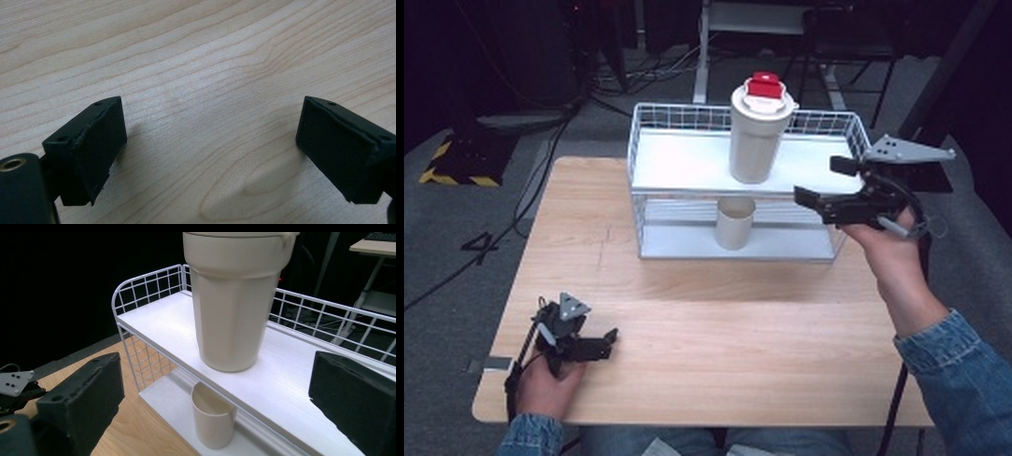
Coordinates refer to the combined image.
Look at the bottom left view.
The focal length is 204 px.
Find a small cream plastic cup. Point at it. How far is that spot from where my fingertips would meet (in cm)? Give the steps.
Where the fingertips would meet: pixel (213, 355), depth ≈ 11.2 cm
Small cream plastic cup: pixel (212, 421), depth ≈ 28.3 cm
Forward = object depth - fingertip depth = 28.3 - 11.2 = 17.1 cm
Right of the fingertips ≈ 1.2 cm
Down from the fingertips ≈ 10.3 cm
Distance = √(forward² + right² + down²) = √(17.1² + 1.2² + 10.3²) = 20.0 cm
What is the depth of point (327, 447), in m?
0.15
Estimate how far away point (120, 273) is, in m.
1.24
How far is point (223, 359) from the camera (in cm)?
20.9
